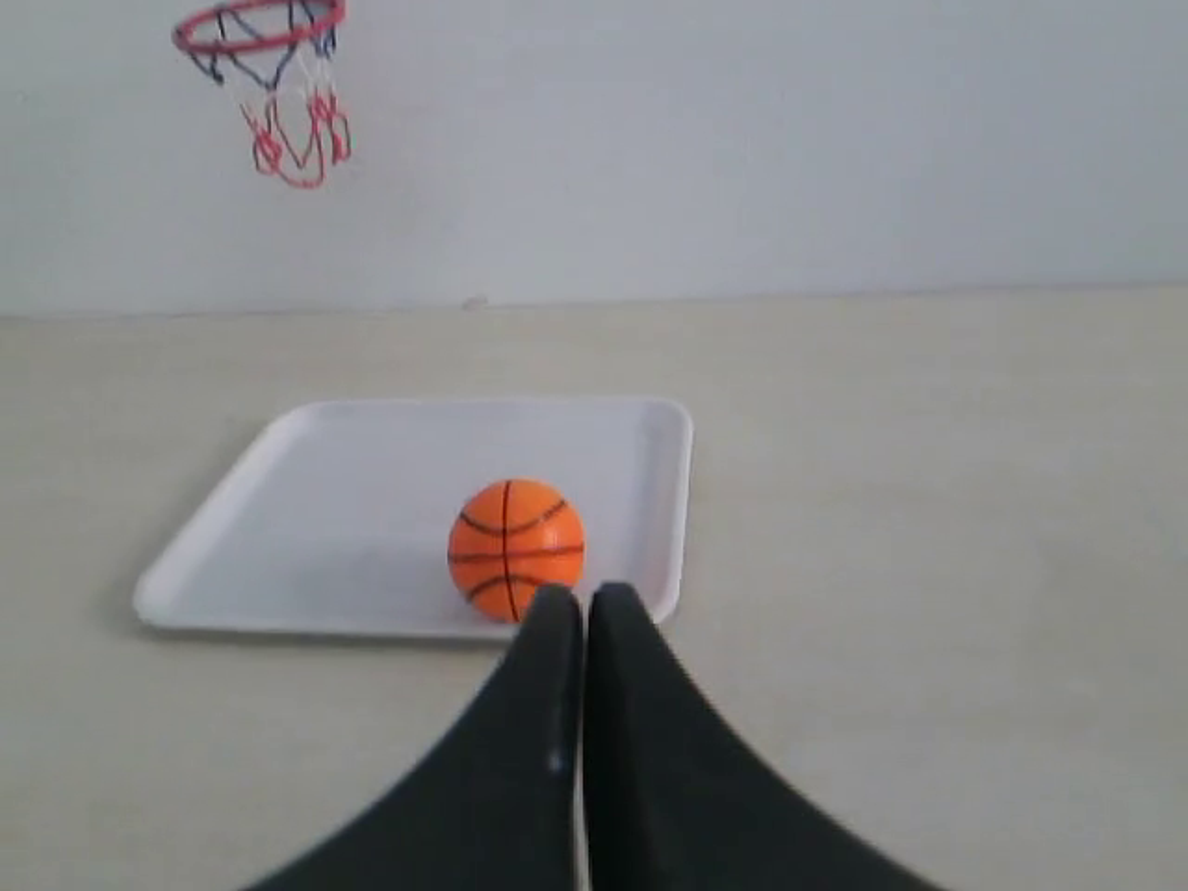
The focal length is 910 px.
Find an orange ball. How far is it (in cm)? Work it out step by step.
Position in the image: (516, 539)
Opposite edges: (456, 584), (572, 508)
Size in pixels = √((572 - 456)² + (584 - 508)²) = 139 px
Actual size ≈ 6.0 cm
Depth = focal length × actual size / size in pixels = 910 × 6.0 / 139 = 39.3 cm
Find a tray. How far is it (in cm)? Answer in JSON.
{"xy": [320, 537], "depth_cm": 48.0}
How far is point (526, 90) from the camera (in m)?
0.626
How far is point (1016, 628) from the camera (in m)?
0.379
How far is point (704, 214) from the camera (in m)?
0.653
